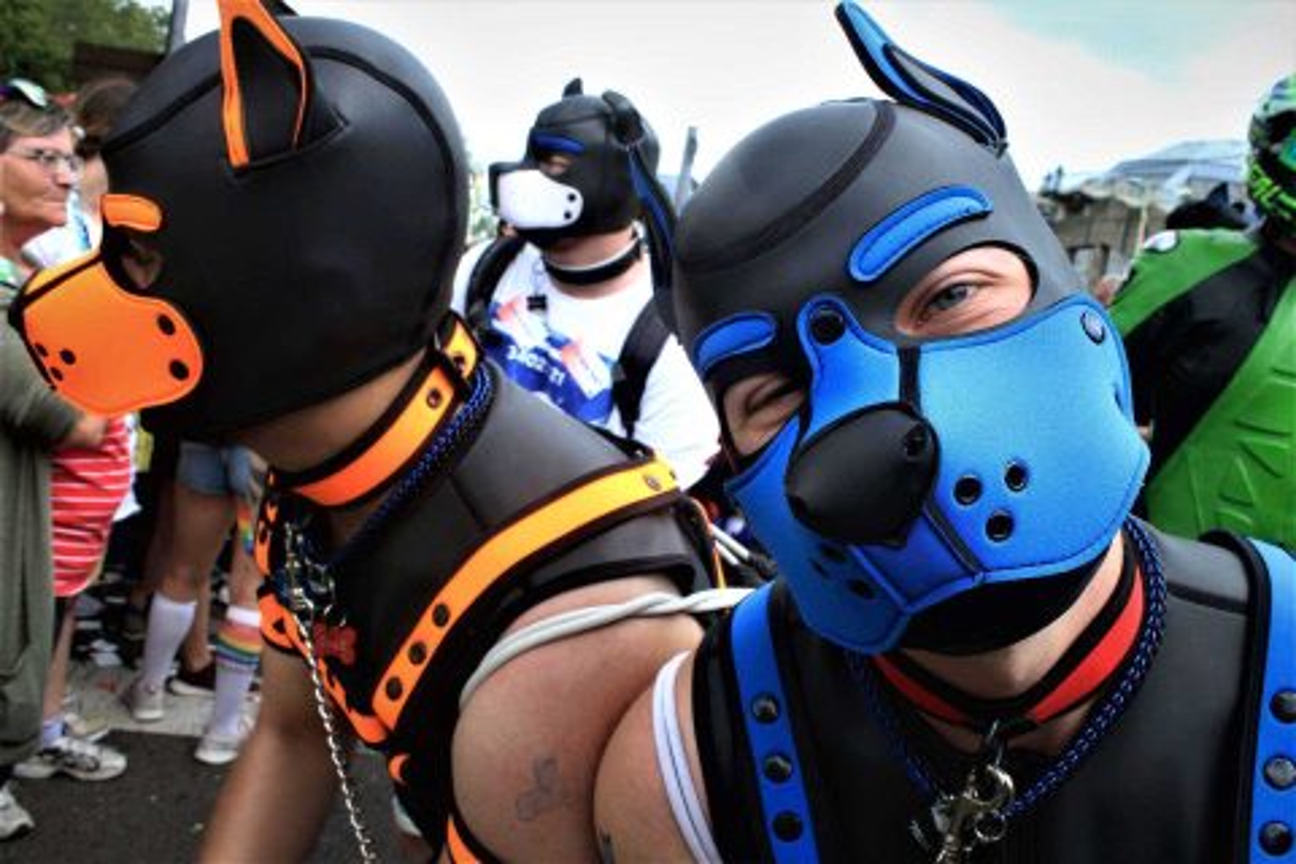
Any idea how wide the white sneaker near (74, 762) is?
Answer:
9 centimeters
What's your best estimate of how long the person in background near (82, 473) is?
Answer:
139 centimeters
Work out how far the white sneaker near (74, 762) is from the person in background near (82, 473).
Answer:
73 centimeters
